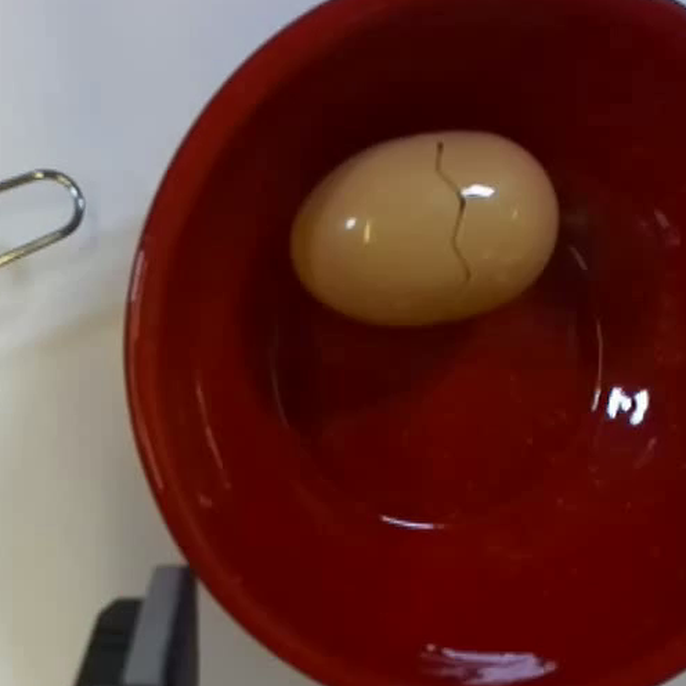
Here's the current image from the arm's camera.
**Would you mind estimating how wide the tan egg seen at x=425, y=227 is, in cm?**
Approximately 4.0cm.

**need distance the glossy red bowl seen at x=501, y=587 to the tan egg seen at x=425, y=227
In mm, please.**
I'd say 89mm.

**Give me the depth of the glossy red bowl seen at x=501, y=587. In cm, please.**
Looks like 24.6cm.

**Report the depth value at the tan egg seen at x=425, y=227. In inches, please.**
Somewhere near 8.2in.

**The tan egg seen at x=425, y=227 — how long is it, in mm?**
58mm end to end.

